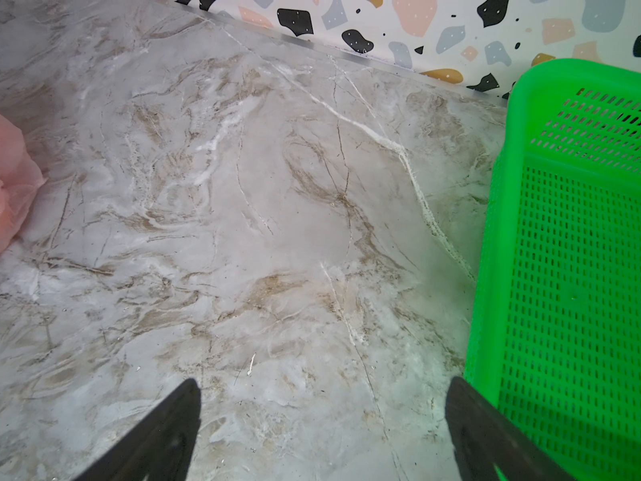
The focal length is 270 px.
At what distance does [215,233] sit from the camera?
308 mm

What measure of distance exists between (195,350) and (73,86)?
382mm

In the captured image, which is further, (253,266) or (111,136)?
(111,136)

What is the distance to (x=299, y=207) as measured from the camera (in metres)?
0.317

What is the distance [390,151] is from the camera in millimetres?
341

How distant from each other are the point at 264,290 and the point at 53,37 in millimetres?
484

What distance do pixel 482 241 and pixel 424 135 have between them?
0.144 metres

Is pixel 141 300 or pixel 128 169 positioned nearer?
pixel 141 300

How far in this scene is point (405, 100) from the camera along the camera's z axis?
36.5cm

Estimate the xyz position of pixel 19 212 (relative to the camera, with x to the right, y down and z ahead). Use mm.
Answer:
(-337, -29, 304)

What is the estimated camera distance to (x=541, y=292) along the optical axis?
279 millimetres

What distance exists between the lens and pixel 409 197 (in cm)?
32.1

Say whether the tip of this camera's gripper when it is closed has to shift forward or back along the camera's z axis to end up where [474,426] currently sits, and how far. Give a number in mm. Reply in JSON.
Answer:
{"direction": "back", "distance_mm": 17}

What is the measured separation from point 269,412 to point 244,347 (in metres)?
0.060

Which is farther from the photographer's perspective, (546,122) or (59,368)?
(546,122)

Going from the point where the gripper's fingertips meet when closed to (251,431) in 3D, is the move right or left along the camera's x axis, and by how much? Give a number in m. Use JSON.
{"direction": "left", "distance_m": 0.065}

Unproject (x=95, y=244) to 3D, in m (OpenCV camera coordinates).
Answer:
(-0.251, 0.004, 0.303)

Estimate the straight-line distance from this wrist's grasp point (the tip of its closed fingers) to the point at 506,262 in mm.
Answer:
172

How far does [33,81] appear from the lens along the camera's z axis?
37.5cm

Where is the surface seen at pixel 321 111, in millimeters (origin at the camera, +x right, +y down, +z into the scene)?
(2, -161, 360)

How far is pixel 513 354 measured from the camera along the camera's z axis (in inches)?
10.28

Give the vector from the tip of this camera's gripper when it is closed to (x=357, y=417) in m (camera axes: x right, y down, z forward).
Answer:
(0.033, 0.104, 0.156)

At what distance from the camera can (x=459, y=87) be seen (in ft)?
1.272

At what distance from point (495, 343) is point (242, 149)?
32.0 centimetres

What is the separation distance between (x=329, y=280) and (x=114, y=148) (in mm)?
311
